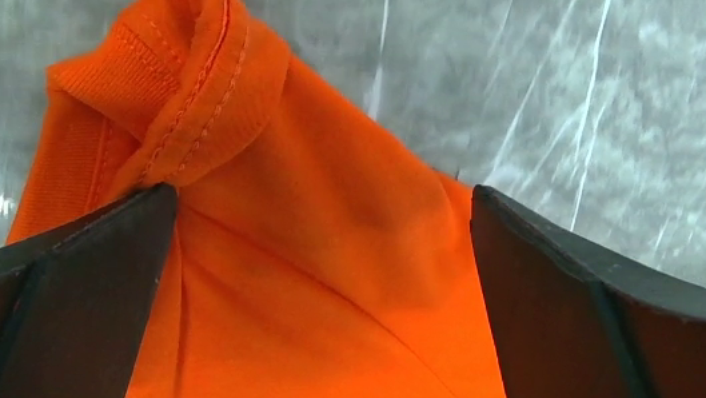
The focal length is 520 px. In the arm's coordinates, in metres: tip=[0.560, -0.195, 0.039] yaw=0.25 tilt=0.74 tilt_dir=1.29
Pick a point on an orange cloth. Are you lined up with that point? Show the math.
Orange cloth: at (319, 321)
Spot straight below the gripper: (304, 180)
Gap right in the image ~ 0.005 m
Gap up in the image ~ -0.052 m
Image right, in the arm's axes = (cos(yaw), sin(yaw)) = (cos(0.25), sin(0.25)) = (0.969, 0.247)
Image up, in the arm's axes = (-sin(yaw), cos(yaw)) = (-0.247, 0.969)
Move = gap right * image right + gap up * image up = 0.005 * (0.969, 0.247) + (-0.052) * (-0.247, 0.969) = (0.018, -0.049) m
Target = tip + move = (0.560, -0.195) + (0.018, -0.049) = (0.578, -0.244) m
Distance to move = sqrt(0.018**2 + (-0.049)**2) = 0.052 m
Lined up (within 0.02 m)? 0.052 >= 0.02, so no
